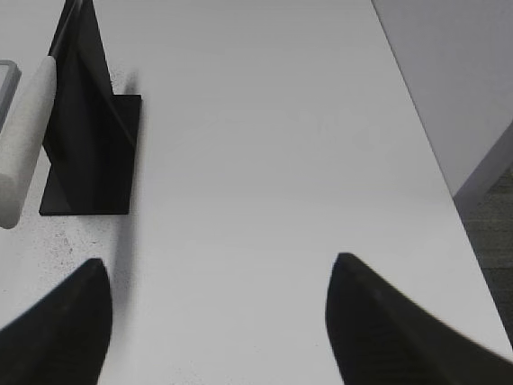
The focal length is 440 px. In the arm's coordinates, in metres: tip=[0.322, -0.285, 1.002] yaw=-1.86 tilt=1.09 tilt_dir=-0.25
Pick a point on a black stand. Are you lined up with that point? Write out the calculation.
Black stand: at (89, 136)
Where the gripper would land if lowered vertically: below the picture
Offset right in the picture ≈ -0.121 m
Offset up in the picture ≈ 0.228 m
Picture right, in the arm's axes = (cos(yaw), sin(yaw)) = (cos(-1.86), sin(-1.86)) = (-0.285, -0.958)
Picture up, in the arm's axes = (-sin(yaw), cos(yaw)) = (0.958, -0.285)
Move = offset right × picture right + offset up × picture up = -0.121 × (-0.285, -0.958) + 0.228 × (0.958, -0.285) = (0.253, 0.051) m
New position = tip + move = (0.322, -0.285) + (0.253, 0.051) = (0.575, -0.234) m
Distance to move = √(0.253² + 0.051²) = 0.258 m
Lined up (within 0.02 m)? 0.258 ≥ 0.02, so no
